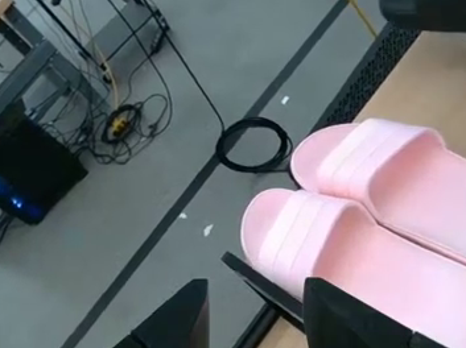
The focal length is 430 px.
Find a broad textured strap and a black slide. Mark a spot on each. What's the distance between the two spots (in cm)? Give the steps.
Broad textured strap: at (378, 139), depth ~ 38.5 cm
Black slide: at (428, 3), depth ~ 41.2 cm
Difference in the image plane ~ 15.1 cm
Depth difference = 41.2 - 38.5 = 2.7 cm
Total distance = sqrt(difference in the image plane**2 + depth difference**2) = sqrt(15.1**2 + 2.7**2) = 15.3 cm
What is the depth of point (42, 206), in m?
2.46
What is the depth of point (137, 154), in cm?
236.0
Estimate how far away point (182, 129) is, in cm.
226.7
